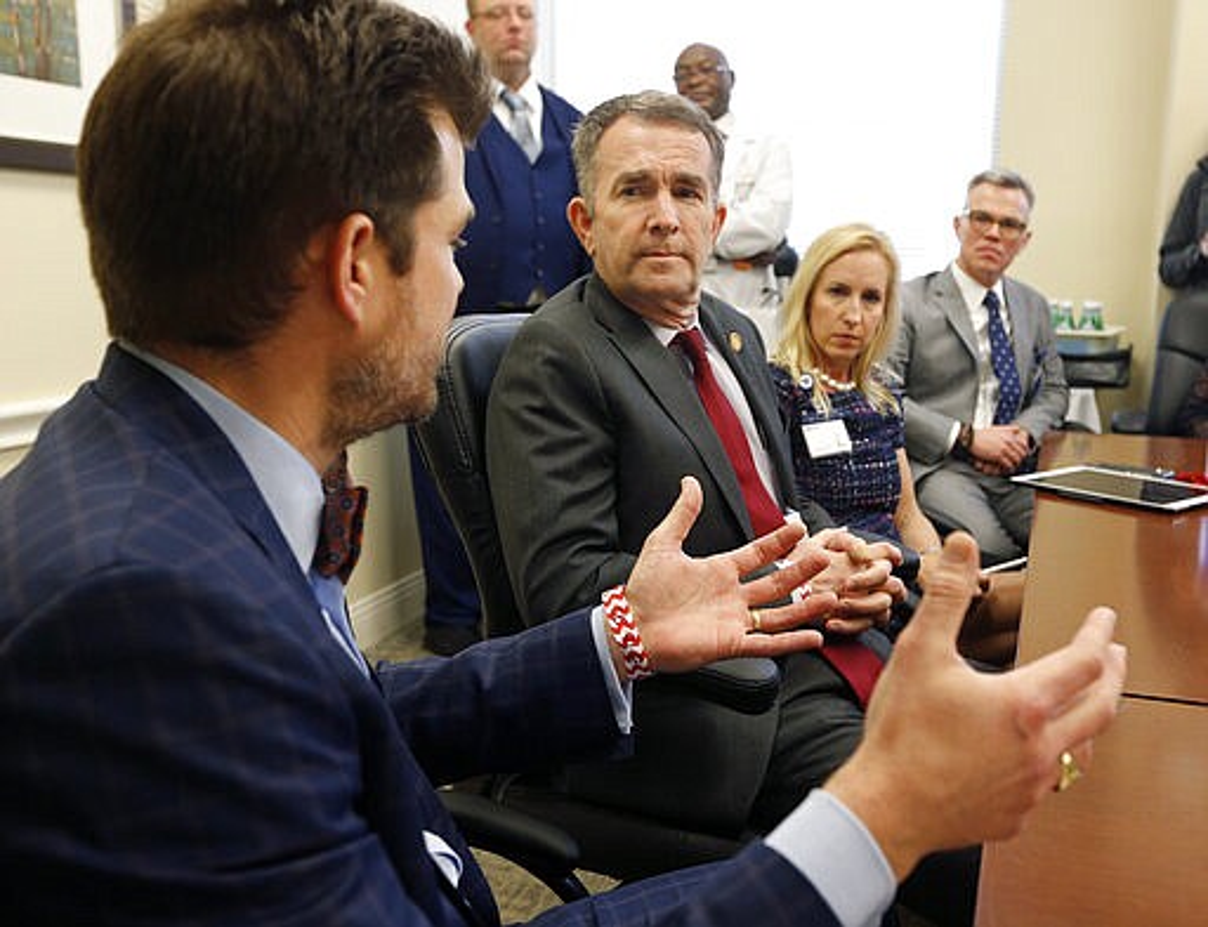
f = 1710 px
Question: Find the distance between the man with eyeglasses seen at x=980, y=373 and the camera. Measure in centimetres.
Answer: ~332.7 centimetres

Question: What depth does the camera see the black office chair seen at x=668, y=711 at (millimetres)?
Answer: ~1780 millimetres

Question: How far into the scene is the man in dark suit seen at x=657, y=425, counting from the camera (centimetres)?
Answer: ~197.3 centimetres

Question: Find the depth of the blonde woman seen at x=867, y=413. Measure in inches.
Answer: ~99.1 inches

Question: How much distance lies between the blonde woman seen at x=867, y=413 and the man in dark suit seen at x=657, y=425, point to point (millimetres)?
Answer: ~634 millimetres

